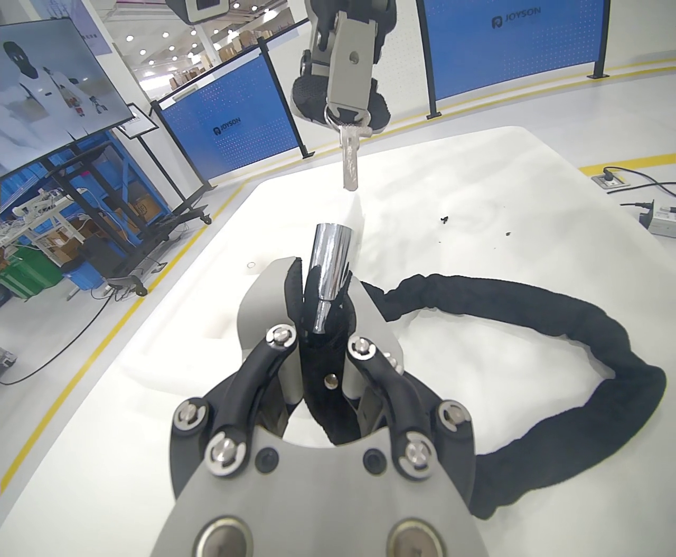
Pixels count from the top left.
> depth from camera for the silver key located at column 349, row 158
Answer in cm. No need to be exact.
13 cm
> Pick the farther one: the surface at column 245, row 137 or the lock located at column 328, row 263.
the surface at column 245, row 137
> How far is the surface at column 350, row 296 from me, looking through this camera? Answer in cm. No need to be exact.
11 cm
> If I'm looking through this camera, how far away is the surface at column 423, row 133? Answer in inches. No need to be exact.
91 in
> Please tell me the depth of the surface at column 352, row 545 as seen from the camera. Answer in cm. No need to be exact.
5 cm
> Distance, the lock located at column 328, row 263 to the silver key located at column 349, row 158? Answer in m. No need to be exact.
0.06 m
